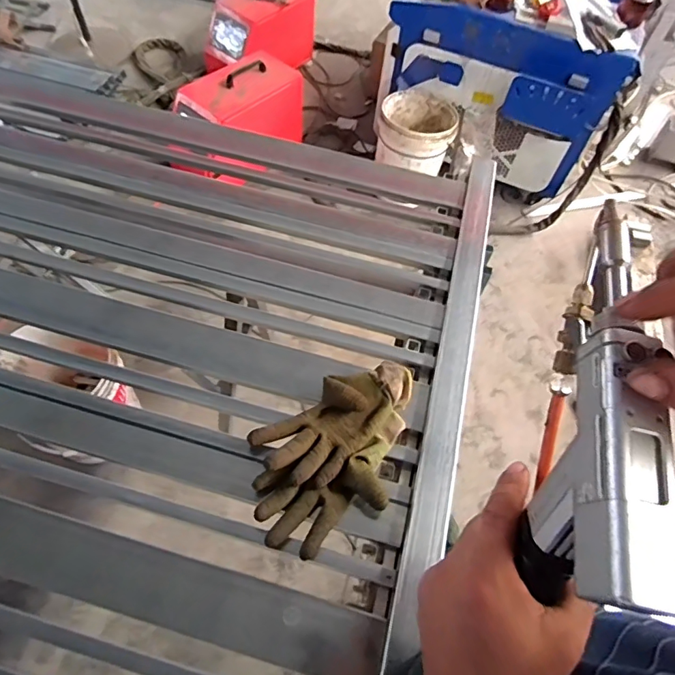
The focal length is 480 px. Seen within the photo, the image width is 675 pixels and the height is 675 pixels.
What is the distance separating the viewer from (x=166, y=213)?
876 mm

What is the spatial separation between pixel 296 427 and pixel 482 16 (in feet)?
5.508

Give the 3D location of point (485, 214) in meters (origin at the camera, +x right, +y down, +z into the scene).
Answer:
(0.282, -0.234, 0.914)

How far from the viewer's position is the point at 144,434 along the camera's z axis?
2.159ft

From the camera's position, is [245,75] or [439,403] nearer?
[439,403]

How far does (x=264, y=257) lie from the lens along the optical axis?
0.851 metres

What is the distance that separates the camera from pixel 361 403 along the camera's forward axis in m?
0.660

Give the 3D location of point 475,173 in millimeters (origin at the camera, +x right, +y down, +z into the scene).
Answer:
(281, -334, 980)

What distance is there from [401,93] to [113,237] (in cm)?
150.1

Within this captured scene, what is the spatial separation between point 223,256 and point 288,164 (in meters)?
0.266

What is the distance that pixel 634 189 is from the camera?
7.214 ft

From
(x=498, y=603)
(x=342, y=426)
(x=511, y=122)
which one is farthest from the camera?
(x=511, y=122)

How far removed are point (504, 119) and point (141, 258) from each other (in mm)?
1530

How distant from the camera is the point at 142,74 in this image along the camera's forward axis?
2390 millimetres

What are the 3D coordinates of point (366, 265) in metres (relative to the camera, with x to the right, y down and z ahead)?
(0.052, -0.129, 0.864)

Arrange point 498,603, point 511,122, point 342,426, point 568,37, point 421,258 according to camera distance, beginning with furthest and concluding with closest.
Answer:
point 511,122 > point 568,37 > point 421,258 > point 342,426 > point 498,603

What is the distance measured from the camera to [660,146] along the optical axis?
2.284m

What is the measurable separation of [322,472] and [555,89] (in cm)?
166.4

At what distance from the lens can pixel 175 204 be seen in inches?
35.19

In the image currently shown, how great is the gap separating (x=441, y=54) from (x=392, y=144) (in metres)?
0.365

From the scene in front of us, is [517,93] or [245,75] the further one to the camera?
[245,75]

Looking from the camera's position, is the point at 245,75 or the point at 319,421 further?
the point at 245,75

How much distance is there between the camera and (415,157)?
1.799m
